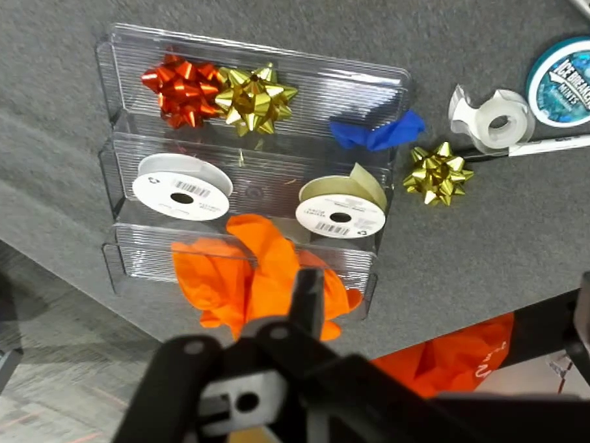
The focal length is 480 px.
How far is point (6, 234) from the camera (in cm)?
55.5
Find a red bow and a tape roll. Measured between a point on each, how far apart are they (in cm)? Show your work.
Red bow: at (182, 82), depth ≈ 40.1 cm
Tape roll: at (182, 186), depth ≈ 41.3 cm
Difference across the image ≈ 8.6 cm
Depth difference = 41.3 − 40.1 = 1.2 cm
Straight-line distance = √(difference across the image² + depth difference²) = √(8.6² + 1.2²) = 8.7 cm
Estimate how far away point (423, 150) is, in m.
0.47
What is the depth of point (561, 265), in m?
0.59
